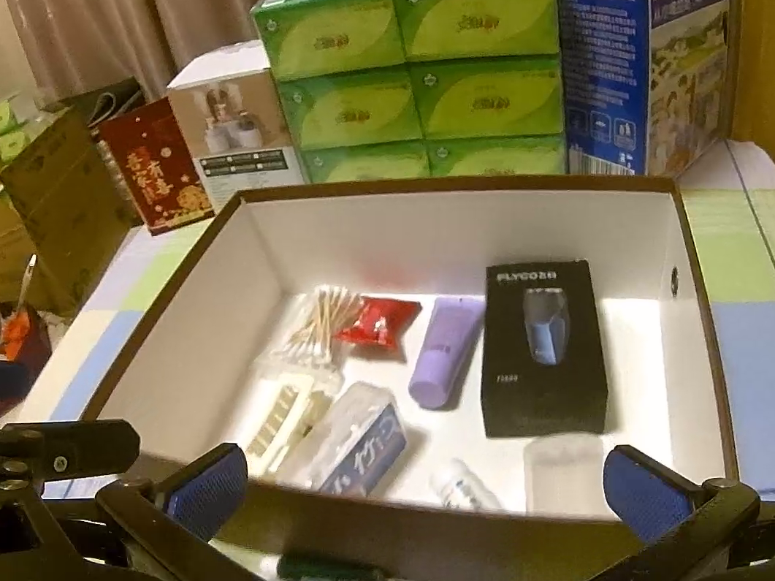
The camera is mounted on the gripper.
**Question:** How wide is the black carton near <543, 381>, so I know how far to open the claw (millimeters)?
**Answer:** 76 mm

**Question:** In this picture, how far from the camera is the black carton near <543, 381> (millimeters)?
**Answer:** 327 mm

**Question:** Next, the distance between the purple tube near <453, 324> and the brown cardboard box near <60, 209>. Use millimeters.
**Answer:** 1106 mm

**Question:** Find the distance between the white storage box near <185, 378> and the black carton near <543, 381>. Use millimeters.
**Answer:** 245 mm

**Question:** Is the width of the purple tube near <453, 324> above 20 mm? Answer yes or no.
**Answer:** Yes

